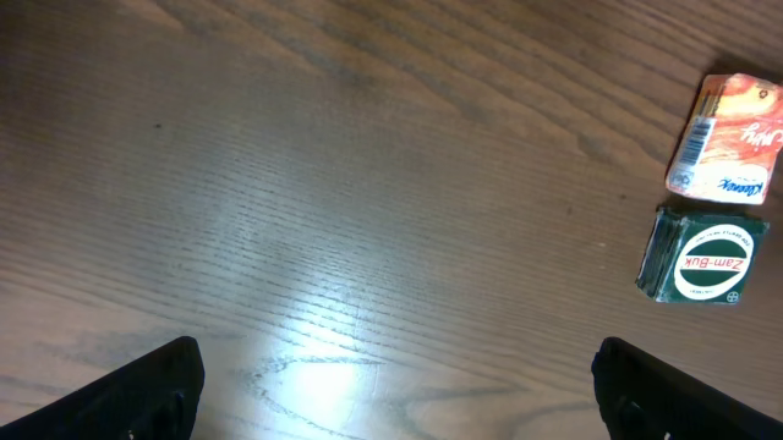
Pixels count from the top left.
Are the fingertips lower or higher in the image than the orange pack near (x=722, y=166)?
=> lower
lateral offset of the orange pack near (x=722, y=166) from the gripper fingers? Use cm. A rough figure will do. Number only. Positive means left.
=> -20
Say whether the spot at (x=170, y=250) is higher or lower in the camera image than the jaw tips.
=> higher
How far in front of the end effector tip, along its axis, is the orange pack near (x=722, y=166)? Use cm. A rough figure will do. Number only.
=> 16
